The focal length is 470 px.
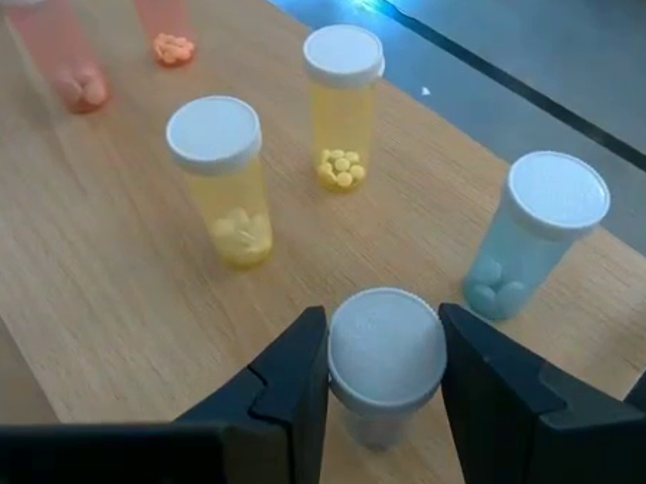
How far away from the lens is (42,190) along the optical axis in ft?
0.661

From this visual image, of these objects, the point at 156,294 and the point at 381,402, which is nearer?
the point at 381,402

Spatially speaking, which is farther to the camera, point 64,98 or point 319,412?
point 64,98

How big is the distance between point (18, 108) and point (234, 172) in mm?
161

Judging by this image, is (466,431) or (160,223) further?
(160,223)

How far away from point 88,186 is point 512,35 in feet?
7.023

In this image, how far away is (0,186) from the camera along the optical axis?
0.202m

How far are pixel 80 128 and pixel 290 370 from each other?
0.197 metres

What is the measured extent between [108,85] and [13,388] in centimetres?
20.4

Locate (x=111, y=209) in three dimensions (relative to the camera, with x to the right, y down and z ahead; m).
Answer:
(-0.087, -0.013, 0.196)

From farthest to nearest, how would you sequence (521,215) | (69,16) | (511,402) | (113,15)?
1. (113,15)
2. (69,16)
3. (521,215)
4. (511,402)

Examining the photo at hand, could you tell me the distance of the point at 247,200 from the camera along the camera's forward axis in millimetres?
149

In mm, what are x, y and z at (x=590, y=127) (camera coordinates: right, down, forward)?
(970, -415, 1645)

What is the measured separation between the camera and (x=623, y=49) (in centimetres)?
188.6

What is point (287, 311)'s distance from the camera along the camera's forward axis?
170 millimetres

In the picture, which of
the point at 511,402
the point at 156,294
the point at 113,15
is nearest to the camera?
the point at 511,402

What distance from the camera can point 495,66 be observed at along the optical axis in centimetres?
183.1

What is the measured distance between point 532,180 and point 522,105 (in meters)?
1.803

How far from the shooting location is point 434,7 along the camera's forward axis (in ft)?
6.716

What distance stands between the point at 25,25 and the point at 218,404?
7.83 inches

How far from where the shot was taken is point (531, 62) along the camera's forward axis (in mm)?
1844

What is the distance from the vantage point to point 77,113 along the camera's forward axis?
22.7 centimetres

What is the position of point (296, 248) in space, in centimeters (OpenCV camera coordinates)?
(-1.0, 0.3, 18.5)
